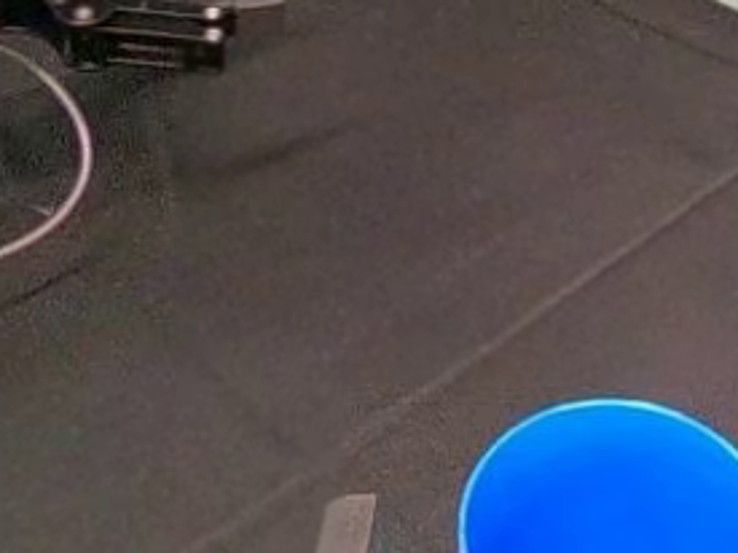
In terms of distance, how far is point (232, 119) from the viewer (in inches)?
20.05

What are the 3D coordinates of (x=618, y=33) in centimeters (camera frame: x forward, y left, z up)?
(54.2, -13.2, 12.9)

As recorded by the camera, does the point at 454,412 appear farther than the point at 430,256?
No

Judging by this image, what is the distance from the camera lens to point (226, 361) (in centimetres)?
39.6

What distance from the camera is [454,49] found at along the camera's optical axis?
0.541 metres

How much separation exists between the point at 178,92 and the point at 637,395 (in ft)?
0.918

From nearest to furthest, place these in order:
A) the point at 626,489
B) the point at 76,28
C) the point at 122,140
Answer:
the point at 626,489, the point at 76,28, the point at 122,140

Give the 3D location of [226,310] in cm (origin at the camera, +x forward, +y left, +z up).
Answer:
(41.6, 5.3, -1.2)

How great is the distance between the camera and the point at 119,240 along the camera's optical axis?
0.450 m

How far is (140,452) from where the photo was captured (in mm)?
370

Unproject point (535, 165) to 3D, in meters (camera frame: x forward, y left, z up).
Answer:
(0.465, -0.074, 0.050)

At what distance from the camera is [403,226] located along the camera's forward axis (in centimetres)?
44.3

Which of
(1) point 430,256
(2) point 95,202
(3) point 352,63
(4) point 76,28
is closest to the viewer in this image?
(4) point 76,28

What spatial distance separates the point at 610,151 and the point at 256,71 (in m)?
0.185

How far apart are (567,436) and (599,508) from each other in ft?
0.081

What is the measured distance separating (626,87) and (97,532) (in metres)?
0.312

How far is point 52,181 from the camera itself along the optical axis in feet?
1.582

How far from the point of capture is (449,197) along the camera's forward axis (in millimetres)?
454

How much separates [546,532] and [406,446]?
0.101m

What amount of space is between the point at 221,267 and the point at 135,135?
106 mm

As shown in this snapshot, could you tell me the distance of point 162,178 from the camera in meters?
0.479

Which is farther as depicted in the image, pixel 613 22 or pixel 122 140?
pixel 613 22

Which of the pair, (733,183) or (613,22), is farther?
(613,22)
